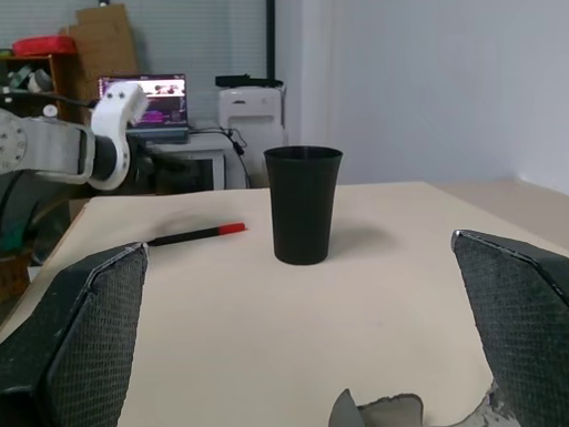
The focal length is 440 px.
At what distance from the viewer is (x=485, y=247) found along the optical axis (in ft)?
0.296

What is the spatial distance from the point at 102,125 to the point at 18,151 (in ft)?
0.318

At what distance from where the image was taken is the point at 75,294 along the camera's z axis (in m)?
0.067

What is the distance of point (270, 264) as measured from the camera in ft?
1.522

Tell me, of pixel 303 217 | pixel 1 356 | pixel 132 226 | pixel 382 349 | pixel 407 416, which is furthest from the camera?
pixel 132 226

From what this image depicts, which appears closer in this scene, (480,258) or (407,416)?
(480,258)

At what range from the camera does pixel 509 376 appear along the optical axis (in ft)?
0.265

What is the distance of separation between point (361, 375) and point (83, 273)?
261mm

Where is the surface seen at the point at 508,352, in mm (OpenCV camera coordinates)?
(41, 25, 81)

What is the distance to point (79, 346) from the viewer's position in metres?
0.062

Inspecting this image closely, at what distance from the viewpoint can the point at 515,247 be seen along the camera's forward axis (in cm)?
8.4

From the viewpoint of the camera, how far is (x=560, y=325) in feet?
0.225

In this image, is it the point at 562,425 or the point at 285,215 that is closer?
the point at 562,425

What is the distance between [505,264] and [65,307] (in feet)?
0.251

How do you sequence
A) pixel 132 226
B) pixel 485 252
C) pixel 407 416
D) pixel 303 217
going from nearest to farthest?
pixel 485 252 → pixel 407 416 → pixel 303 217 → pixel 132 226

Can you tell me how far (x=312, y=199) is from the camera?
446 mm

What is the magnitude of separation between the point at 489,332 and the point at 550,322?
18 mm

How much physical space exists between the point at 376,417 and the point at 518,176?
2.327 ft

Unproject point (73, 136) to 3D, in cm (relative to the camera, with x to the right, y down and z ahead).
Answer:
(-20.2, -7.4, 41.0)

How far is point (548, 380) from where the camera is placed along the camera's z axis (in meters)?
0.071

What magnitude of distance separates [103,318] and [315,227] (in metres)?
0.395

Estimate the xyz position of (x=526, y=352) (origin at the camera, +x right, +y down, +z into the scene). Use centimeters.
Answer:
(4.1, 2.4, 7.6)

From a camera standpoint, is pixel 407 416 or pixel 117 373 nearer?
pixel 117 373
